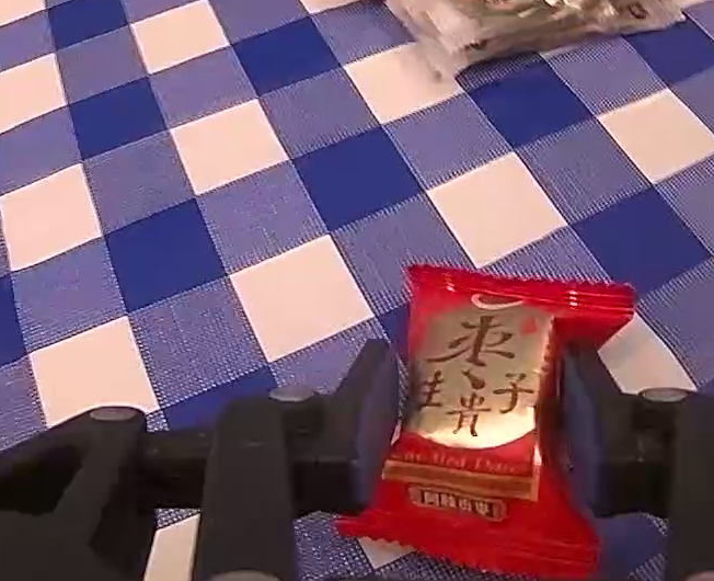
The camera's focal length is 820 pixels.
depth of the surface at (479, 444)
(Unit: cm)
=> 14.1 cm.
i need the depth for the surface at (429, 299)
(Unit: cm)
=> 15.9 cm.
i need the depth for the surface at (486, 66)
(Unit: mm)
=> 239 mm.
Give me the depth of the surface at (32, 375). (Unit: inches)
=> 7.7 in.
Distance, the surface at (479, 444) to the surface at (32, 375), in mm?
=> 116 mm.
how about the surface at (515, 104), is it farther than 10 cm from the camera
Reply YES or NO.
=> YES.
